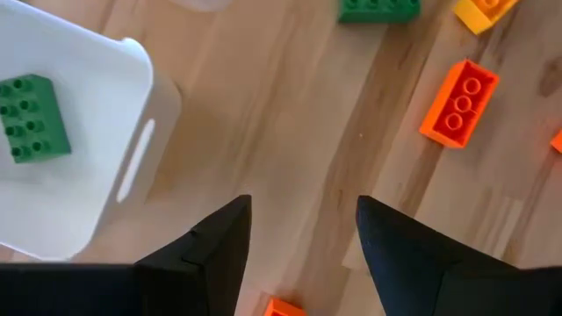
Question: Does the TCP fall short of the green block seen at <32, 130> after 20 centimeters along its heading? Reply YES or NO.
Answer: NO

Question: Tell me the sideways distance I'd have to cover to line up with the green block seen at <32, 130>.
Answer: left 202 millimeters

